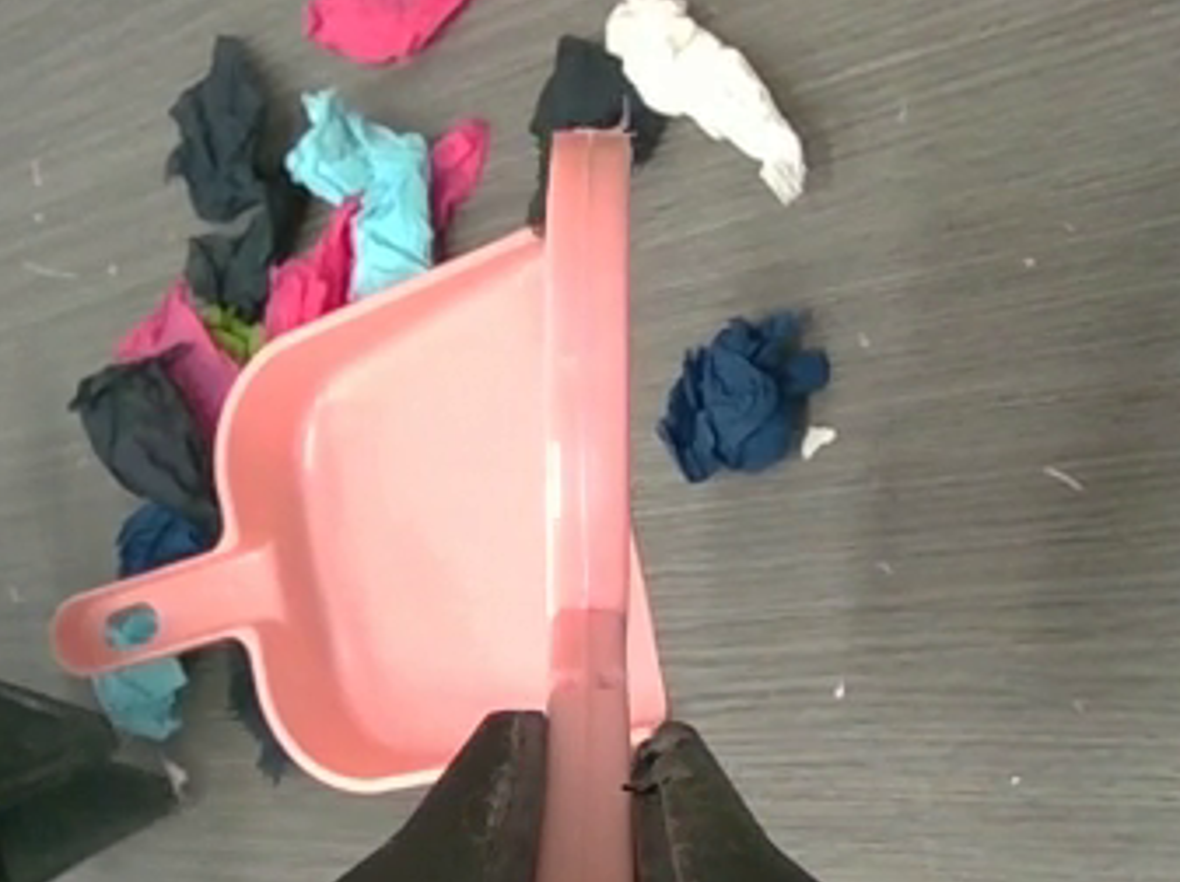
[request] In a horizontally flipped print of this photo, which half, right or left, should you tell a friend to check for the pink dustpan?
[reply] Right
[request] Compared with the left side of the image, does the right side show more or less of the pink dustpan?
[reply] Less
